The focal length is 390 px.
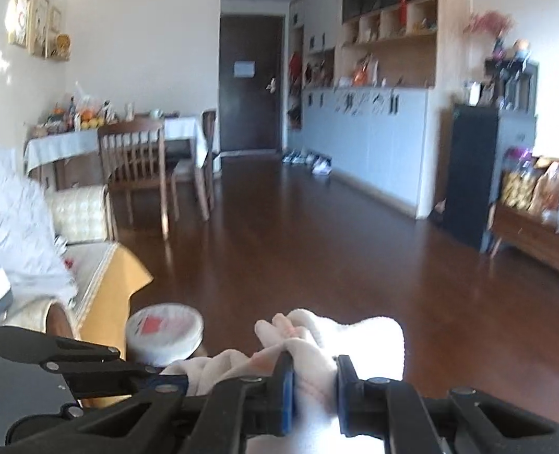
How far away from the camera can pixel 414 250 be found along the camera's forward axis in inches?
88.19

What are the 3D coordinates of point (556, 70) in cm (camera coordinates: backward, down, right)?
(-165.5, -95.0, 151.5)

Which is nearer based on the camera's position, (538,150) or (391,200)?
(538,150)

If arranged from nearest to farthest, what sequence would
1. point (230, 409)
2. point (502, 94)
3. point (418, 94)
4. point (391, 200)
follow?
point (230, 409) < point (502, 94) < point (418, 94) < point (391, 200)

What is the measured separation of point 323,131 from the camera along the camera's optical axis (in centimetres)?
403.4

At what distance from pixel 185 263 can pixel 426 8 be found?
2426mm

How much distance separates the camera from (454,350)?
135.4 centimetres

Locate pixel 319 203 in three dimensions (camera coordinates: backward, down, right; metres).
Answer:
(-3.144, -0.194, 0.319)

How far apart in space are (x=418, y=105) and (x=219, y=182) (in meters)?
2.11

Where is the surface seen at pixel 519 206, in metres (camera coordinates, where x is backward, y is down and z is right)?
(-1.807, -0.140, 1.283)

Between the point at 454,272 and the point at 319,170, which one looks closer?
the point at 454,272

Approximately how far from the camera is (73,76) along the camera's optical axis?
9.486 ft

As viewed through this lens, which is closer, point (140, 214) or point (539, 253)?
point (539, 253)

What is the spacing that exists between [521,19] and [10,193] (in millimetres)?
2591

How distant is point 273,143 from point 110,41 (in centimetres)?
251.6

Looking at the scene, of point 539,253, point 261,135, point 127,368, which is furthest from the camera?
point 261,135

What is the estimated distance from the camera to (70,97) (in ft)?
9.58

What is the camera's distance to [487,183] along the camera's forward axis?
1980 millimetres

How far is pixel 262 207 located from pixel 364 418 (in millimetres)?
2987

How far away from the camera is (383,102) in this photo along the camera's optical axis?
291.2 cm

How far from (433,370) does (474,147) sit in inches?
55.24

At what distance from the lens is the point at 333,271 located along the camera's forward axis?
204.1 cm

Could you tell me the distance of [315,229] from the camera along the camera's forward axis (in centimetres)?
259.4
